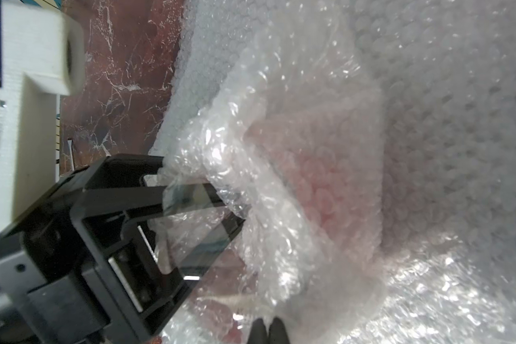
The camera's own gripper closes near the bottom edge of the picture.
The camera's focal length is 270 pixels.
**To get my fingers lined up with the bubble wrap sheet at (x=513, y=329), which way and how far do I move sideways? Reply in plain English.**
To line the gripper up with the bubble wrap sheet at (x=513, y=329), it needs to move 11 centimeters right.

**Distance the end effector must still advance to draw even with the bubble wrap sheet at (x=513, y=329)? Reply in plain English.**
Projected onto the approach axis, the distance from the fingertips to the bubble wrap sheet at (x=513, y=329) comes to 2 centimeters.

